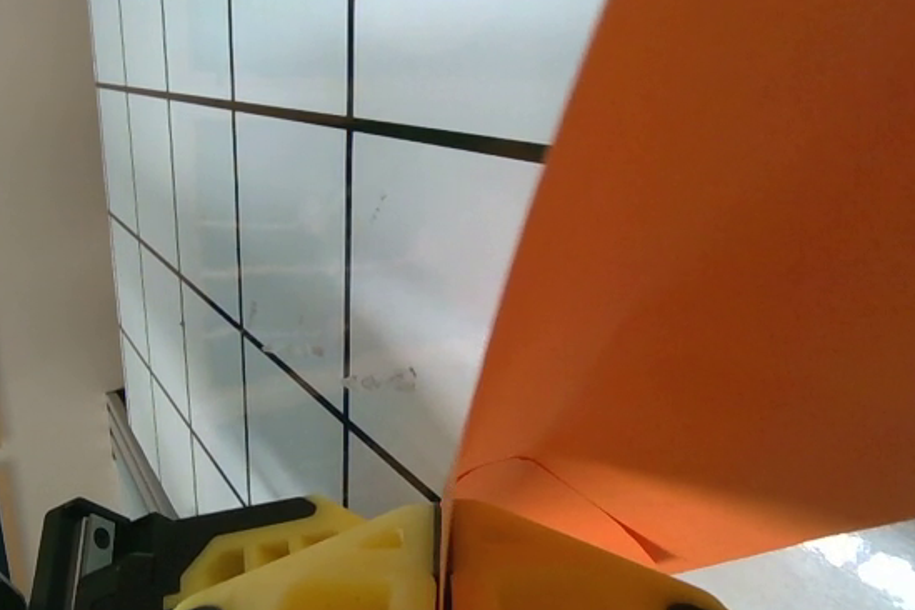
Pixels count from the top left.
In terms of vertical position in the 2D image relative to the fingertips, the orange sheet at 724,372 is further up.
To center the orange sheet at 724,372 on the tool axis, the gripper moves 4.5 cm right and 1.4 cm up.
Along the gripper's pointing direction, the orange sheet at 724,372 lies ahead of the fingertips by 2.1 cm.
